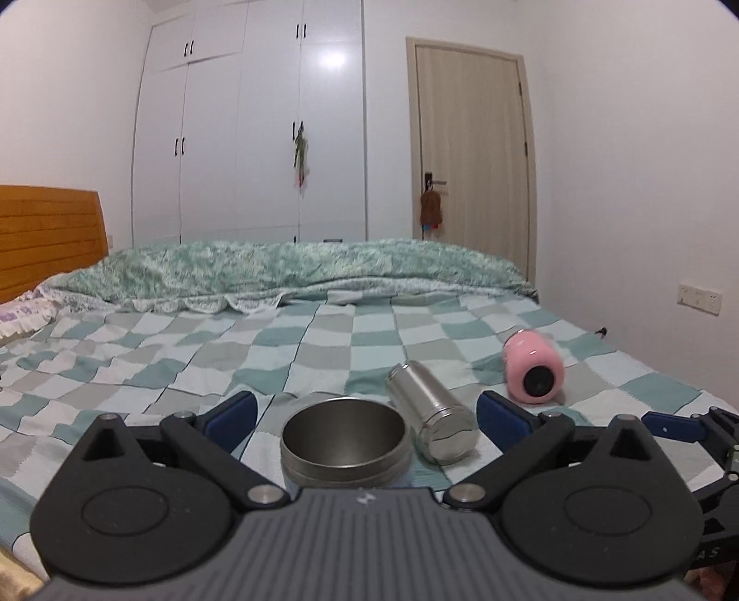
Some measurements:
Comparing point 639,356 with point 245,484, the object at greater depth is point 639,356.
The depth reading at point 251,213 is 209 cm.
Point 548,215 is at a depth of 210 cm.
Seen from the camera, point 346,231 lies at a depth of 215 cm.
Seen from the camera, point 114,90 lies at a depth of 151 cm.
